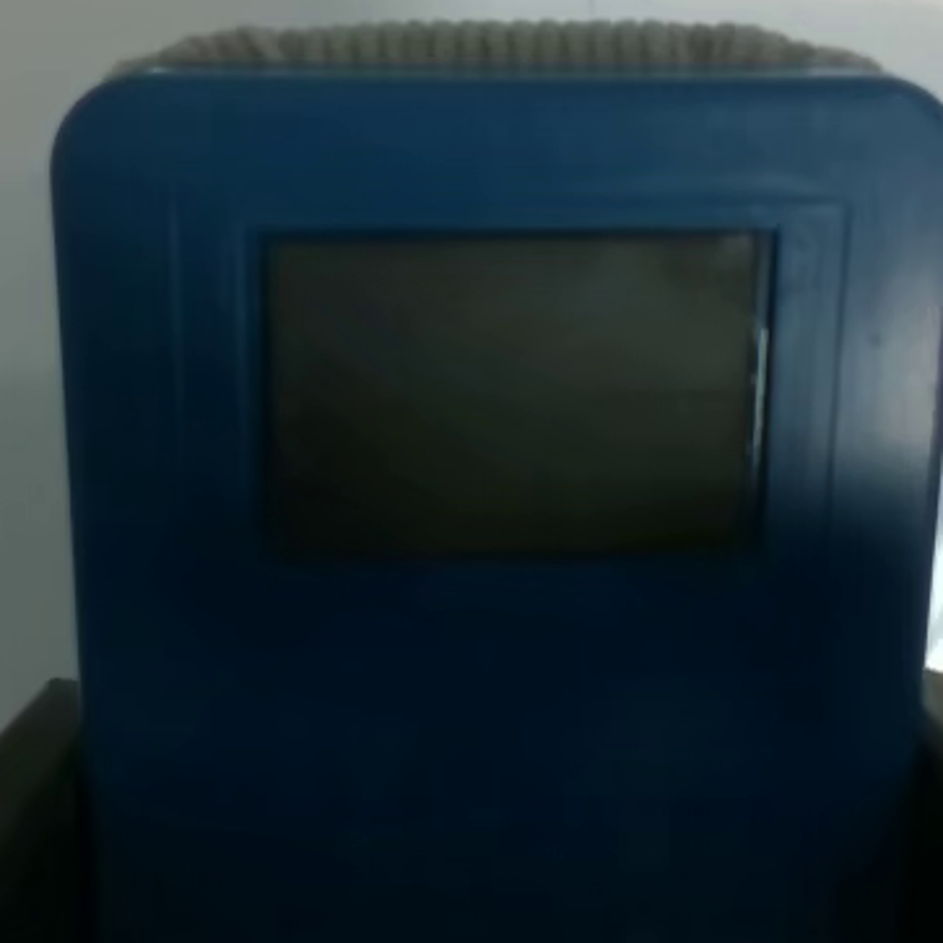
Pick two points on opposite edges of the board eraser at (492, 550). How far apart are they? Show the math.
Physical size ≈ 5.7 cm
Opposite edges: (76, 550), (931, 550)
Size in pixels = 931 − 76 = 855 px
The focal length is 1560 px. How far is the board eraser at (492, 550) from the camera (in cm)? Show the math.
Depth = focal length × physical size / size in pixels = 1560 × 5.7 / 855 = 10.4 cm
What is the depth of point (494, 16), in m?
0.175
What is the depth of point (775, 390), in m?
0.102
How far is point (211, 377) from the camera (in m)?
0.101
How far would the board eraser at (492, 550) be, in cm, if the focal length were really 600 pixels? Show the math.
Depth = focal length × physical size / size in pixels = 600 × 5.7 / 855 = 4.0 cm
